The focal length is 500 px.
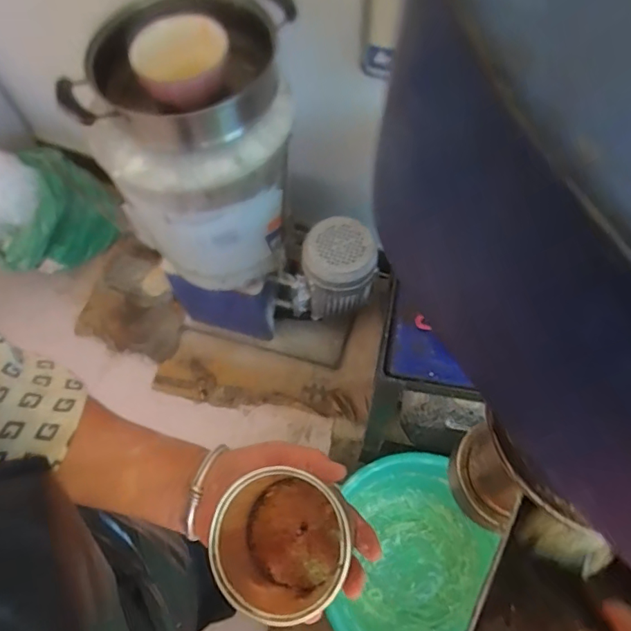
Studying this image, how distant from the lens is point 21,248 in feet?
4.844

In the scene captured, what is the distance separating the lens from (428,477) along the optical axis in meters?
1.246

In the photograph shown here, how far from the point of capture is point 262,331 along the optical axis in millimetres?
1442

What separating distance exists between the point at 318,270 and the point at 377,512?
0.625 meters

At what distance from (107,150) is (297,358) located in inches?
30.62

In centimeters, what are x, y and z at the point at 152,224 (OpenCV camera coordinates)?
(-32.3, -18.1, 98.6)

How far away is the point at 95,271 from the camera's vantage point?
162.1cm

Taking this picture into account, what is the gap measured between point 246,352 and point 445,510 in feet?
2.200

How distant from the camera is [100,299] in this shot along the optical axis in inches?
64.75

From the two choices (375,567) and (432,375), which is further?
(375,567)

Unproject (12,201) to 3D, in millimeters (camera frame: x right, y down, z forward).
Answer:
(-921, -346, 1496)

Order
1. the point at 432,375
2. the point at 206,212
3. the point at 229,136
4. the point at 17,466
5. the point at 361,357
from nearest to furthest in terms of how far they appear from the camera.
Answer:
the point at 17,466
the point at 432,375
the point at 229,136
the point at 206,212
the point at 361,357

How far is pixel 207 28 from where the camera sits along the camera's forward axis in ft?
2.668

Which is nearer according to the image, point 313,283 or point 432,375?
point 432,375

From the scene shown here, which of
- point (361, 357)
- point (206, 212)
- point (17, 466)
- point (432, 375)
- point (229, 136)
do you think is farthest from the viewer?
point (361, 357)

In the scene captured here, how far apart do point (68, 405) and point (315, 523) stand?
0.200 meters

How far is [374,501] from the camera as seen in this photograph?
4.080ft

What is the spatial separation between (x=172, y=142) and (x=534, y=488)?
0.731 metres

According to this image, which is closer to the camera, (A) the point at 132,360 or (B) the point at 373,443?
(B) the point at 373,443

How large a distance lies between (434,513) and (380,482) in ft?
0.545

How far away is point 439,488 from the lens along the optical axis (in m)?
1.250

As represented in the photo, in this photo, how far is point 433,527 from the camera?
123.2 centimetres

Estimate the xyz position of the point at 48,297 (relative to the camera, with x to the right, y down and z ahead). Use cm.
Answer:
(-89.6, -6.2, 165.6)
